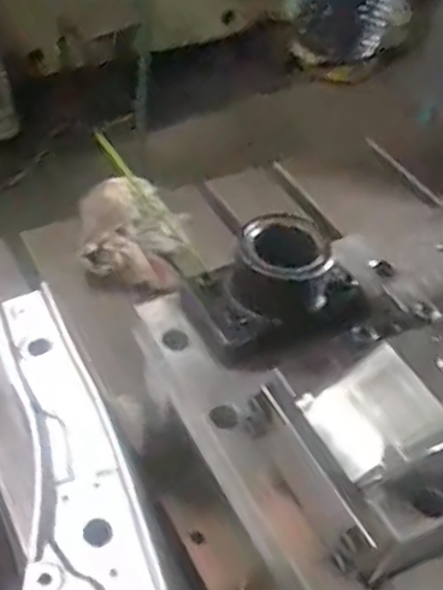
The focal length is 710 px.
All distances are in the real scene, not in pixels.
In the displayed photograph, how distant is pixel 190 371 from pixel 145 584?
0.180 metres

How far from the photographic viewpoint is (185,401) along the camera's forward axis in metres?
0.525

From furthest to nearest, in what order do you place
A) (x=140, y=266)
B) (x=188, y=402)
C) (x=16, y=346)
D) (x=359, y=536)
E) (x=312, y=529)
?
(x=140, y=266)
(x=16, y=346)
(x=188, y=402)
(x=312, y=529)
(x=359, y=536)

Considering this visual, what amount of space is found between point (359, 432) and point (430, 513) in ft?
0.188

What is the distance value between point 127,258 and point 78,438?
0.978 feet

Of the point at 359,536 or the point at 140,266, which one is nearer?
the point at 359,536

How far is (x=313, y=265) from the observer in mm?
523

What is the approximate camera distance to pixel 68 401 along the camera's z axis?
683 millimetres

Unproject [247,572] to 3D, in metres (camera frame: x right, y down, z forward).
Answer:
(0.020, 0.233, 0.594)

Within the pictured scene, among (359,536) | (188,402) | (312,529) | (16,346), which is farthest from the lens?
(16,346)

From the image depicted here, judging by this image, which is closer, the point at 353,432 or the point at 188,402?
the point at 353,432

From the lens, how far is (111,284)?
2.908ft

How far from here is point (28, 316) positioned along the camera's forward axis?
2.518 feet

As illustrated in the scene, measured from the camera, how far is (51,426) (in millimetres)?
666

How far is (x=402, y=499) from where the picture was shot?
1.353 feet

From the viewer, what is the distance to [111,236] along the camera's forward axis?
35.15 inches

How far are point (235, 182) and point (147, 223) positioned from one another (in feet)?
0.659

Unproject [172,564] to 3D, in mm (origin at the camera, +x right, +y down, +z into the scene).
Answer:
(-44, 241, 624)

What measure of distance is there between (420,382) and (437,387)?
0.011 m

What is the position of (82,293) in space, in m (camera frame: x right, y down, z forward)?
(-0.177, -0.002, 0.881)

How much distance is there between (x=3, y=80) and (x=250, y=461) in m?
1.412

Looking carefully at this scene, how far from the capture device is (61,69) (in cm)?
173.1

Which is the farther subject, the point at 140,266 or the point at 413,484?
the point at 140,266
